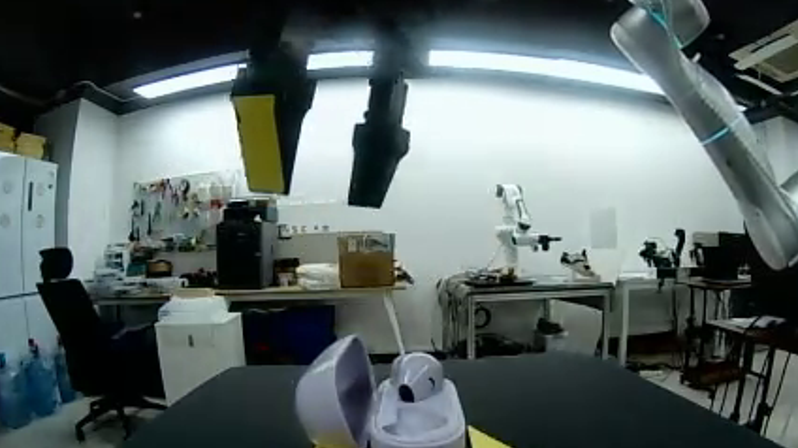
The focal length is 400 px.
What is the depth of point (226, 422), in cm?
42.5
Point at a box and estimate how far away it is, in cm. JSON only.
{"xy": [366, 251], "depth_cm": 247.7}
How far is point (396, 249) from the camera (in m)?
3.083
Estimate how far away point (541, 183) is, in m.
3.146
